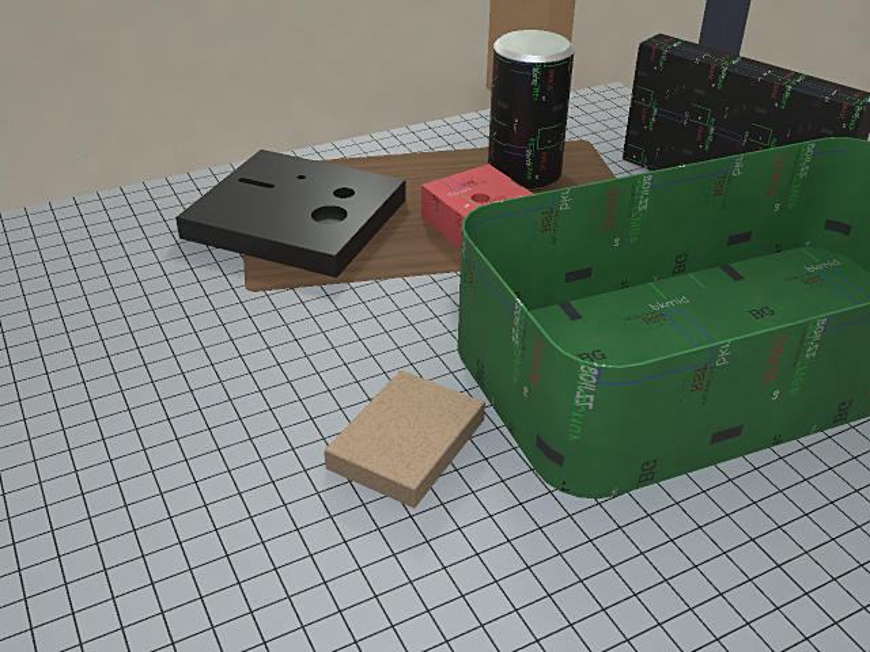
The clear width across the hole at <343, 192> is 1.8cm.
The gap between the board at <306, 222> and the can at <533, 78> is 8.1cm.
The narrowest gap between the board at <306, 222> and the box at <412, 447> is 13.6cm.
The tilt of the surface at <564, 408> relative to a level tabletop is 90°.
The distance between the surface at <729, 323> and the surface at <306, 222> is 32.6cm.
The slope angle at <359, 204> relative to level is 1°.
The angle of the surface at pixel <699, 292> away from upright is 90°.
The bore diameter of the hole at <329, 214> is 2.9cm.
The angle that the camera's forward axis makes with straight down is 53°.
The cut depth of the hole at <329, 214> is 0.7cm.
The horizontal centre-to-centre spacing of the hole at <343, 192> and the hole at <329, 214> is 3.6cm.
